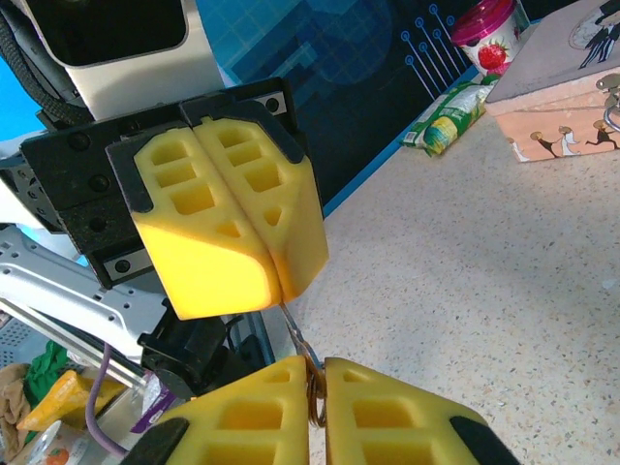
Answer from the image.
What's the camera's distance to the spot at pixel <281, 101>?
Answer:
162 millimeters.
the depth at the key at <315, 387>?
Answer:
84 millimeters.
Which is further into the scene, the spot at pixel <500, 162> or the spot at pixel <148, 27>?
Answer:
The spot at pixel <500, 162>.
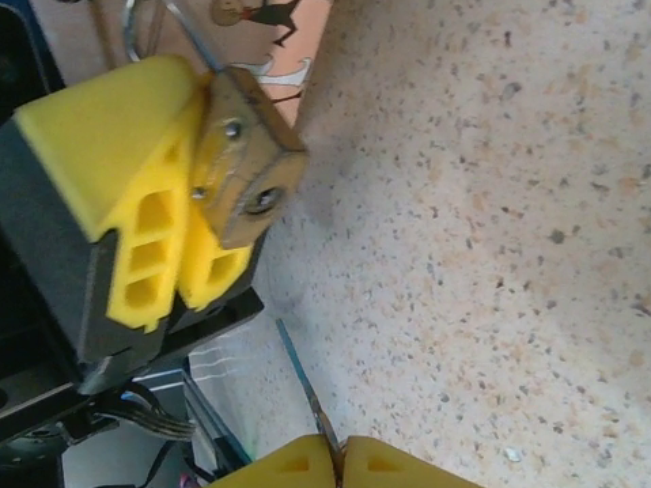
What's the camera's distance to the padlock at <243, 176>?
Answer:
108 millimeters.
the depth at the spot at pixel <27, 112>?
Answer:
112 millimeters.
Which is further into the scene, the spot at pixel <435, 95> or the spot at pixel <46, 123>?
Answer:
The spot at pixel <435, 95>.
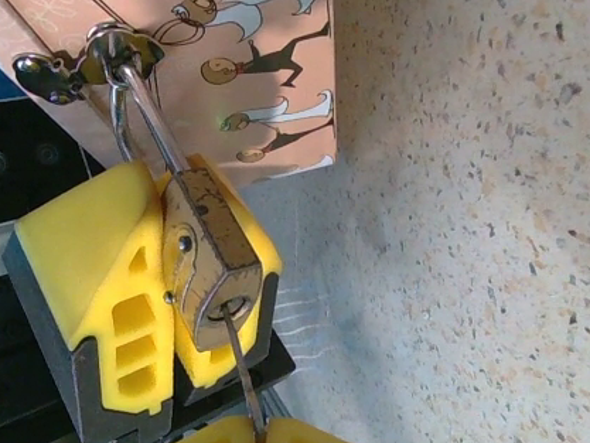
What's the camera's distance to the spot at pixel <532, 108>?
Answer:
125 millimeters.
the depth at the small brass padlock at <212, 269>?
Answer:
100 millimeters.
Which is further into the scene, the spot at pixel <34, 357> or the spot at pixel <132, 166>?
Answer:
The spot at pixel <34, 357>.
